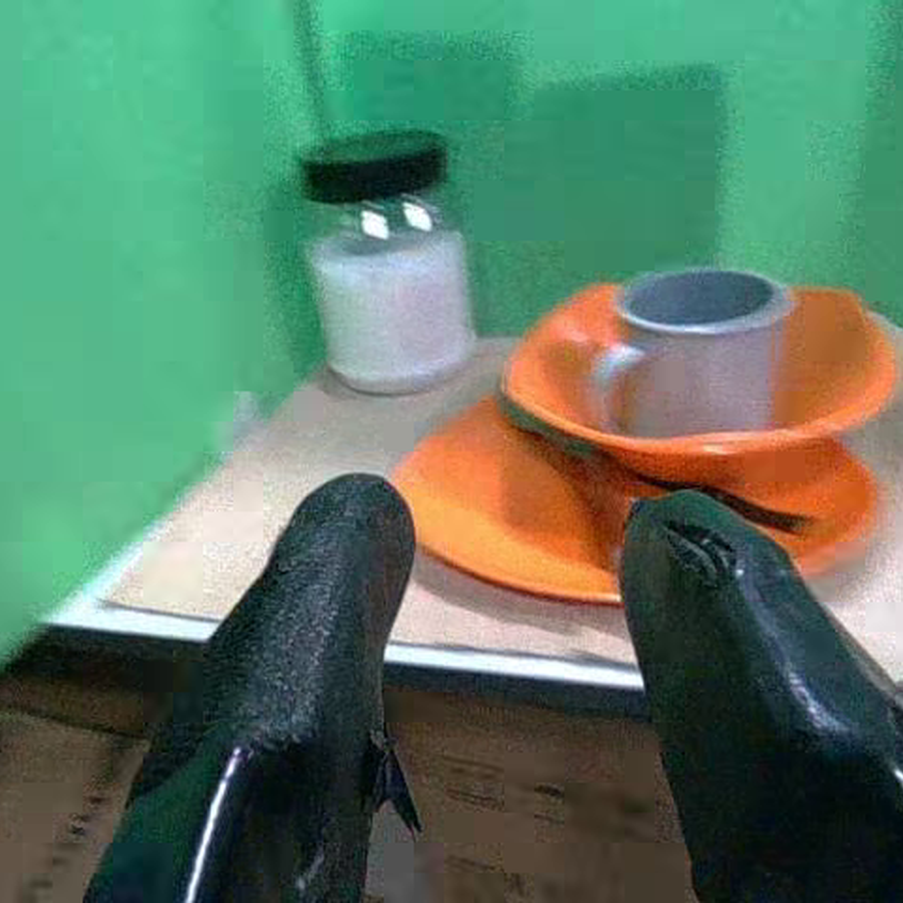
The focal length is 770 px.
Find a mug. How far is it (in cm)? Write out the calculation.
Location: (693, 365)
Endpoints: (622, 341), (775, 370)
Apparent size = sqrt((775 - 622)^2 + (370 - 341)^2) = 156 px
Real size ≈ 7.6 cm
Distance from the camera = focal length * real size / apparent size = 770 * 7.6 / 156 = 37.5 cm
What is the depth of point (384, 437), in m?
0.472
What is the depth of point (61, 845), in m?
0.458
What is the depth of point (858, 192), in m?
0.480
